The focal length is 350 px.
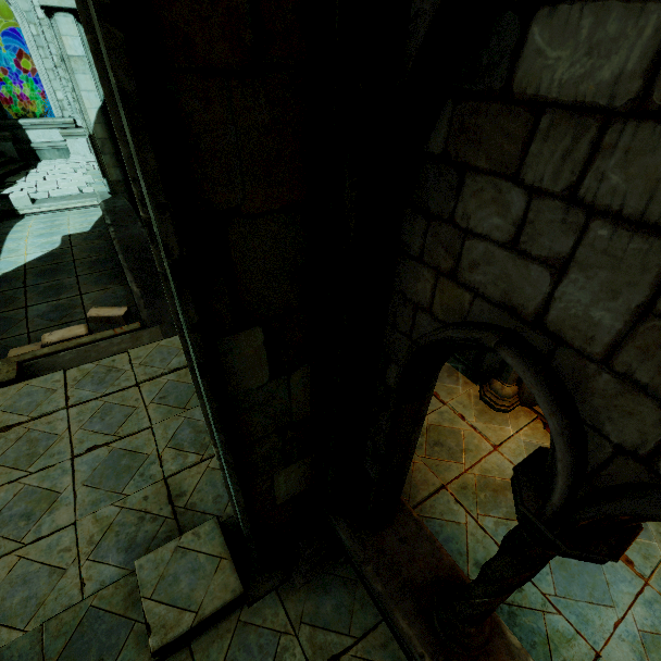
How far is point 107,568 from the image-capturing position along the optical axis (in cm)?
338

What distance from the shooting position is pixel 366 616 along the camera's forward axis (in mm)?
3166

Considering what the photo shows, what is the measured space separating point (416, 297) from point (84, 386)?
5461mm

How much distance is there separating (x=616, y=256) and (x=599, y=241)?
64 mm

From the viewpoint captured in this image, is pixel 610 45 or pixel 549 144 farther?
pixel 549 144

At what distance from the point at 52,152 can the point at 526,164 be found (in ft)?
66.2

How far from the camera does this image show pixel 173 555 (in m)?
3.37

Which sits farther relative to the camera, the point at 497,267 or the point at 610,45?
the point at 497,267

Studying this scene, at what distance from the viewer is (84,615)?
3.07 m

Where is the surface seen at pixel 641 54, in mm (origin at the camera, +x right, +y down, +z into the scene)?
(769, -680, 855)

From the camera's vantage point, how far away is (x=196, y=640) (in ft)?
9.82

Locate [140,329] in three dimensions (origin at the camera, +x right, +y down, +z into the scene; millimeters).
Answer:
(-3521, -6, 6528)

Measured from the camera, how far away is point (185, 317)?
148cm

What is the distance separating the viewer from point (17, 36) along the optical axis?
735 inches

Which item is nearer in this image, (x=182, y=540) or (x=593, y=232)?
(x=593, y=232)

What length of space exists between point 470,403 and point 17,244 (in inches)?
433

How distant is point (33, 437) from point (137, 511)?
6.50ft

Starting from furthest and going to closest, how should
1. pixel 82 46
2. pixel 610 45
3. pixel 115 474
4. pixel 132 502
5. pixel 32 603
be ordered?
1. pixel 82 46
2. pixel 115 474
3. pixel 132 502
4. pixel 32 603
5. pixel 610 45

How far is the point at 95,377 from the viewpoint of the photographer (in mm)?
5391

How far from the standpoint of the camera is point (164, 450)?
14.5ft

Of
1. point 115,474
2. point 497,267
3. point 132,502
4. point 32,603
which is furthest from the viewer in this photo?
point 115,474

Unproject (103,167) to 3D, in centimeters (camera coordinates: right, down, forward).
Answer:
(-771, -553, 1205)

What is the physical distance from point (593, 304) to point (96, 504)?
15.9 feet
